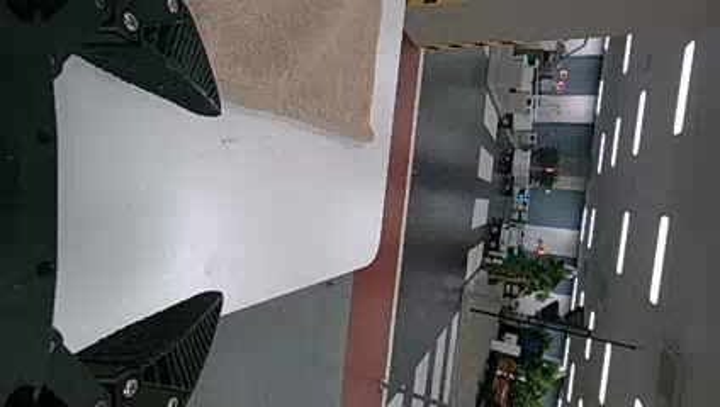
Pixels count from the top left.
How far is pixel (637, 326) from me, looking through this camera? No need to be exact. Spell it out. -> Nineteen feet.
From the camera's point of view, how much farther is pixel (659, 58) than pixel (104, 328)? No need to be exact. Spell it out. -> Twenty-one feet.
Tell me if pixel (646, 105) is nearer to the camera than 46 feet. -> Yes.
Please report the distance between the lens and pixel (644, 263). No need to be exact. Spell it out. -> Twenty feet.
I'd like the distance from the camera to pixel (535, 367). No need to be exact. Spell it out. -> Thirty-nine feet.
